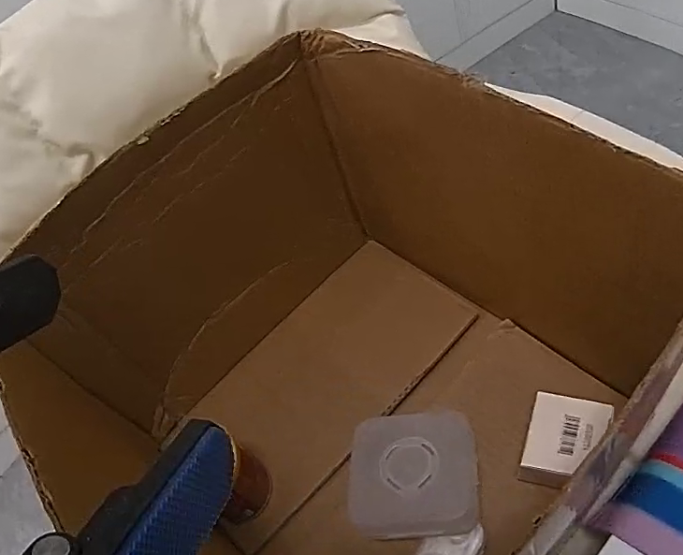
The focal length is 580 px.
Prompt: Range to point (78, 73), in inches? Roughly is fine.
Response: 17 inches

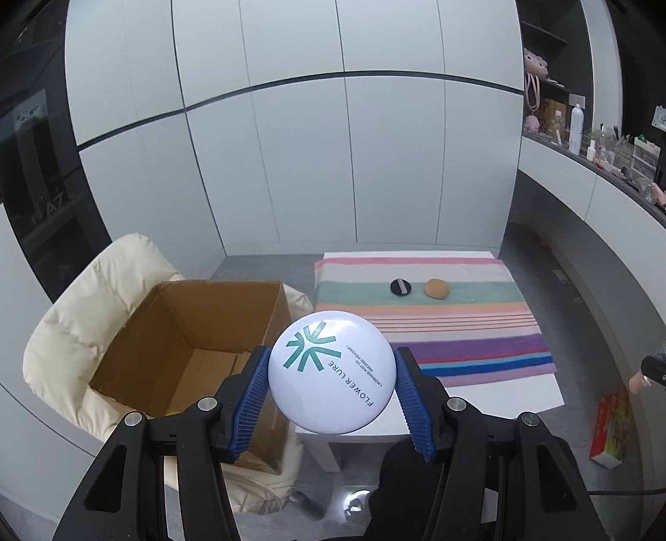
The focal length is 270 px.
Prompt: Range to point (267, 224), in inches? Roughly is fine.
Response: 61 inches

